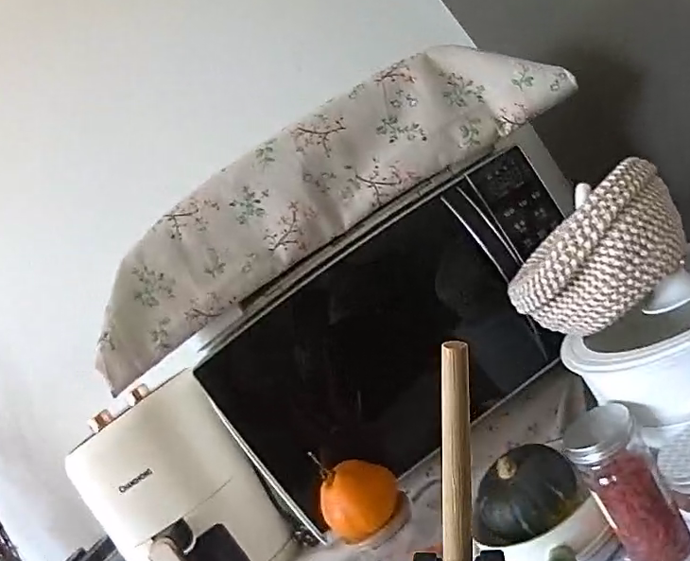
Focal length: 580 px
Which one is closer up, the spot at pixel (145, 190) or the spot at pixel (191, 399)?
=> Pretty sure it's the spot at pixel (191, 399).
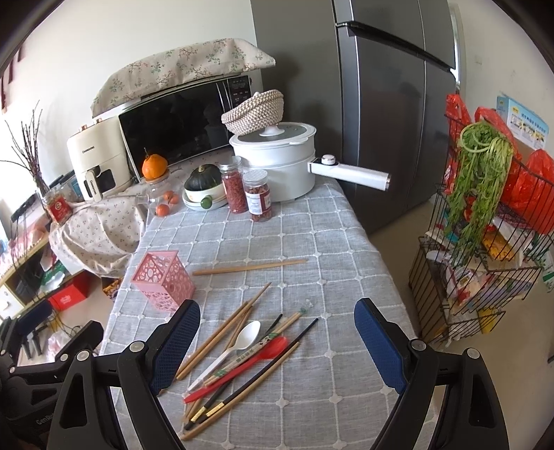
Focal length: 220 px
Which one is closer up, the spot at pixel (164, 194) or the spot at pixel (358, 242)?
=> Pretty sure it's the spot at pixel (358, 242).
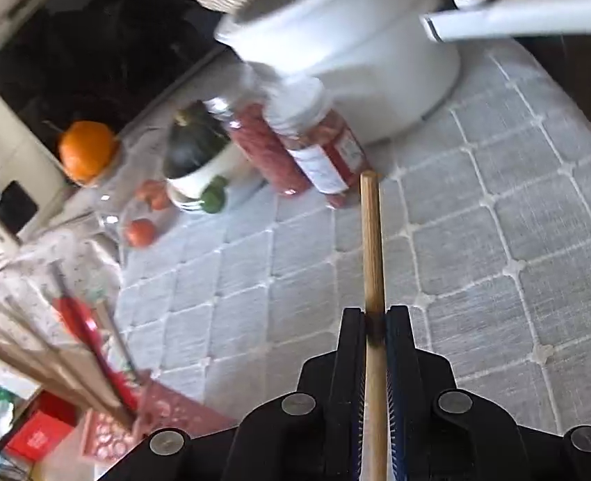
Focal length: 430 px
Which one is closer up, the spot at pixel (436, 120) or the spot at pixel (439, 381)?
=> Pretty sure it's the spot at pixel (439, 381).
